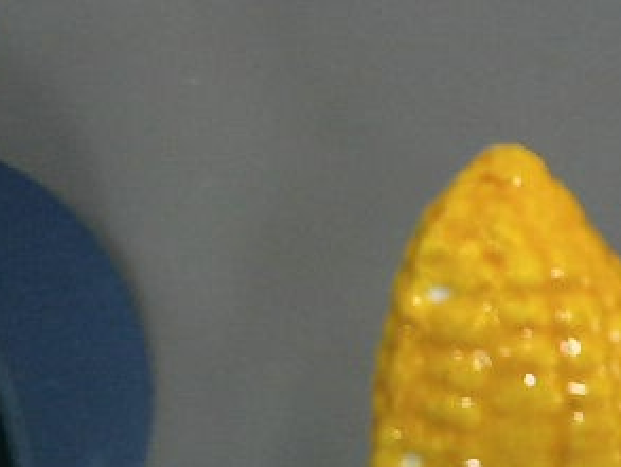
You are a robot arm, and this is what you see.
The distance between the camera and pixel (153, 147) comes out to 32.2 centimetres.
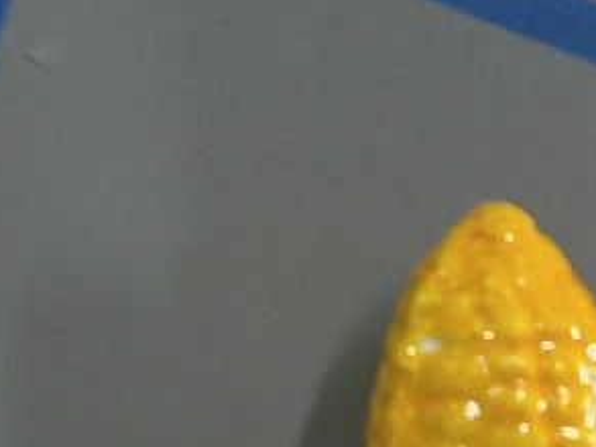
The distance between the camera and pixel (373, 326) comes out to 16.6 centimetres.
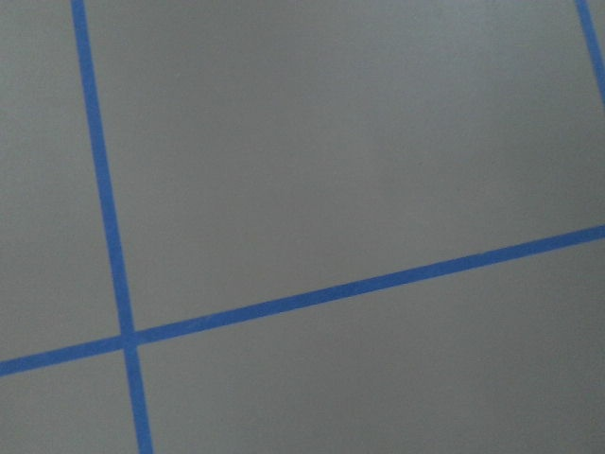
The distance between the camera and pixel (244, 319) comes out to 32.2 centimetres.
